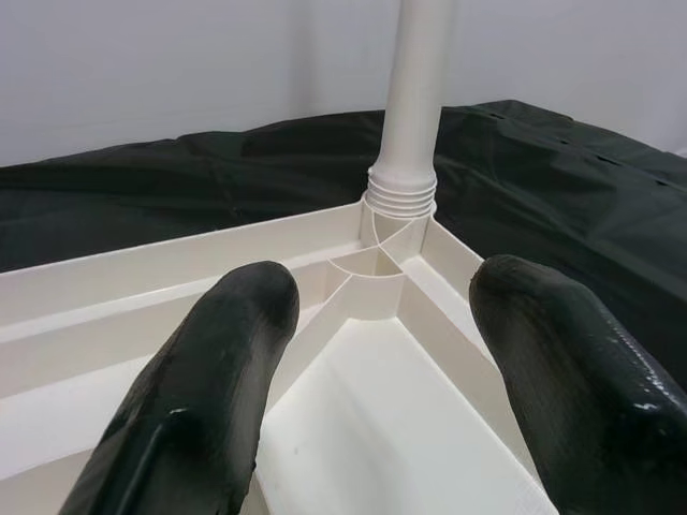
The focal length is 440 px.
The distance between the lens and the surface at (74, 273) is 24.4 cm.
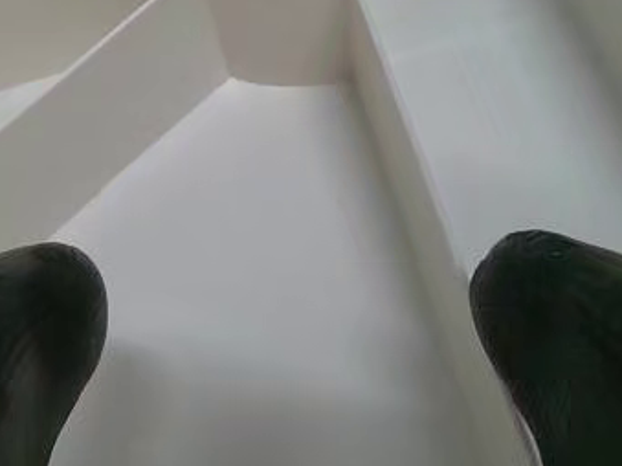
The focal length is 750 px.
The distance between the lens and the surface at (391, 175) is 14.8 cm.
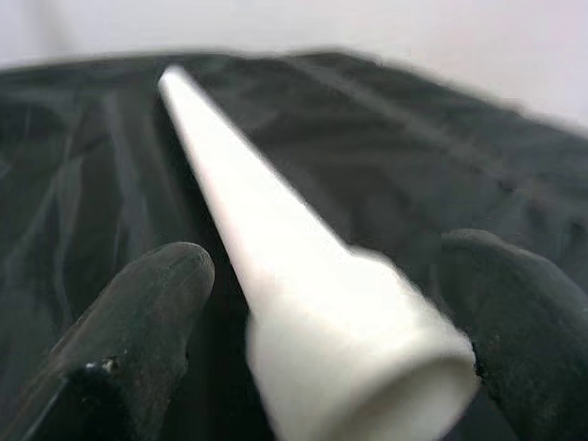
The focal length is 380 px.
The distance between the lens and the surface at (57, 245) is 17.7 cm.
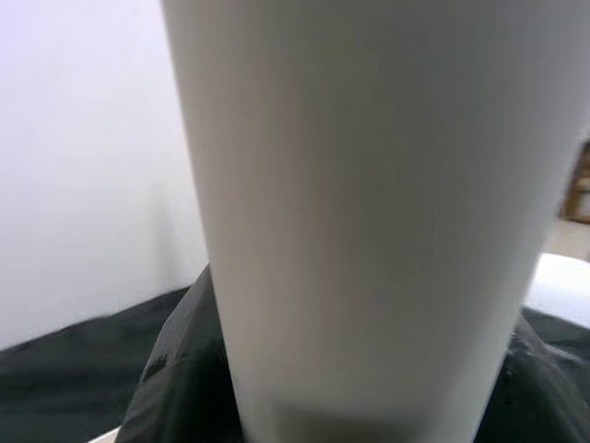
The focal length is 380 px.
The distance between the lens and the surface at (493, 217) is 4.7 cm.
